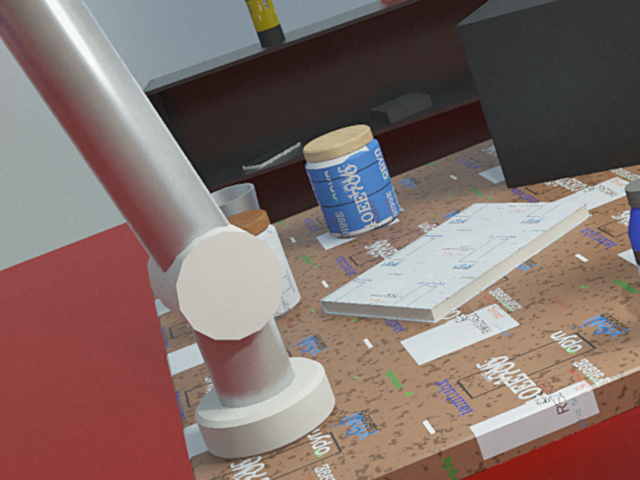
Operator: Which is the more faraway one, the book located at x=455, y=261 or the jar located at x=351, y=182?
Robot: The jar
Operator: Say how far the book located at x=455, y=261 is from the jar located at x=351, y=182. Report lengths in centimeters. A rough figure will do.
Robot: 25 cm
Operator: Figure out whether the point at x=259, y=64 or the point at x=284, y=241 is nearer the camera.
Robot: The point at x=284, y=241
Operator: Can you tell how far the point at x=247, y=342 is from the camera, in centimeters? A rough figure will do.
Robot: 102 cm
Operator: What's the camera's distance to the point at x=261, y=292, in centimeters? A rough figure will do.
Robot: 100 cm
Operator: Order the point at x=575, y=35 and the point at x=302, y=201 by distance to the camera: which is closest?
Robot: The point at x=575, y=35
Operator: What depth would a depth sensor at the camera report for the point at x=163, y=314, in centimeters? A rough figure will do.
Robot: 147 cm
